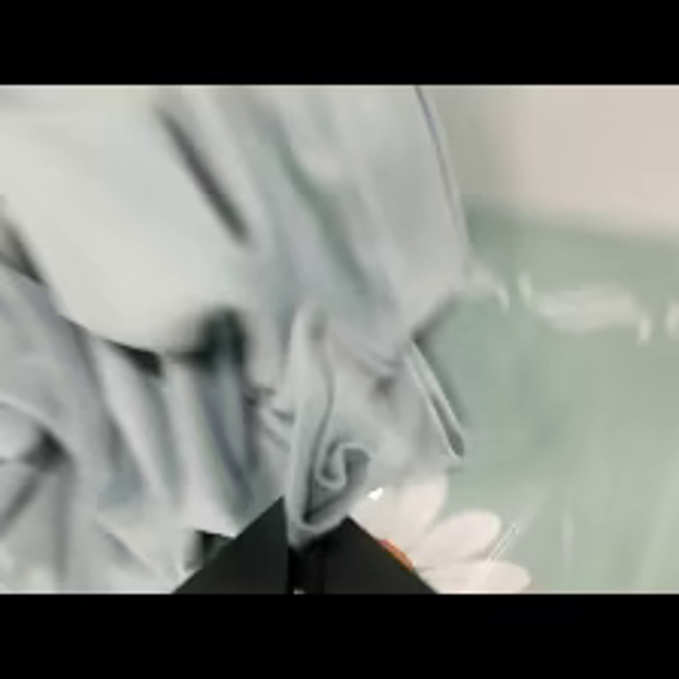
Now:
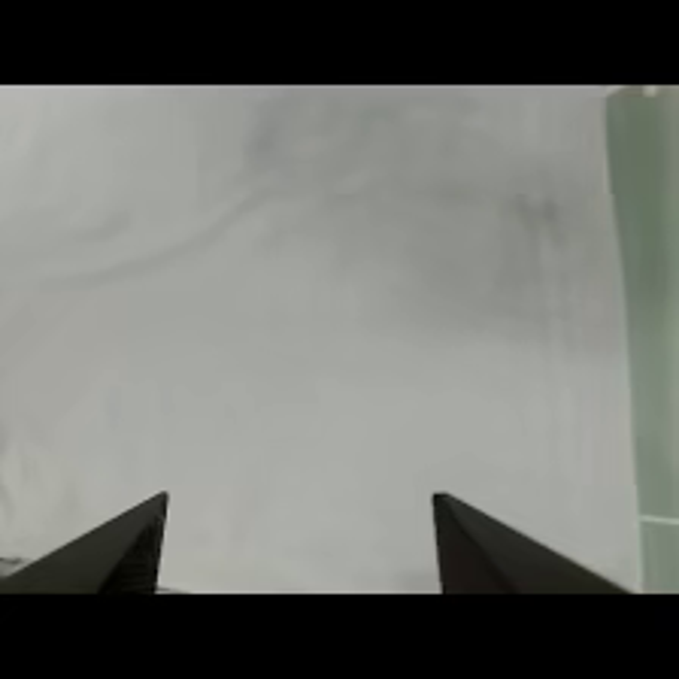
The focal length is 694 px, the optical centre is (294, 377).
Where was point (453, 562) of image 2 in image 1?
on the gripper
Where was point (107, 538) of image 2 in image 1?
on the gripper
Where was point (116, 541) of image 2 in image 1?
on the gripper
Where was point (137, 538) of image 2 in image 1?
on the gripper
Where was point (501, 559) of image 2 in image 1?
on the gripper
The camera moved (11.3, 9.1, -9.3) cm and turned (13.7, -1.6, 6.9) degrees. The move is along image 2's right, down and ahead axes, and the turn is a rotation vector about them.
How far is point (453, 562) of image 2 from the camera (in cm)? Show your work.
Same point in image 1: it moves with the camera, so can't triangulate
Depth ≈ 18.0 cm
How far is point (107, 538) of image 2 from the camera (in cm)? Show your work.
Same point in image 1: it moves with the camera, so can't triangulate
Depth ≈ 15.9 cm
